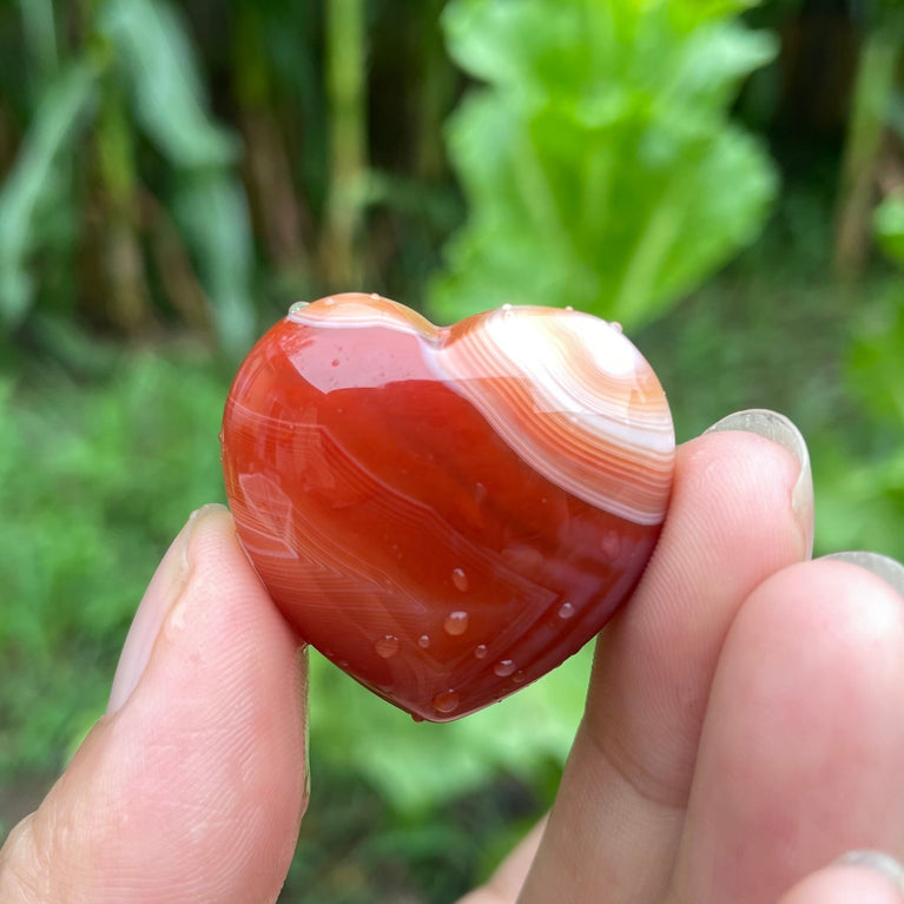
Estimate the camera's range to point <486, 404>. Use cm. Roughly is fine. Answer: 13 cm.
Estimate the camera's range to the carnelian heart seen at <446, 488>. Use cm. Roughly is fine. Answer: 13 cm.
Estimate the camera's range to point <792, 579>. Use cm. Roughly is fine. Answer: 12 cm.
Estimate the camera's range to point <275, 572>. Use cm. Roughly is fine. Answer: 13 cm.
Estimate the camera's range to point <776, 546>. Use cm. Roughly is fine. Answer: 13 cm.
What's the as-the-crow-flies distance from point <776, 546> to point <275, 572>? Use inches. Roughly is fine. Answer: 2 in.
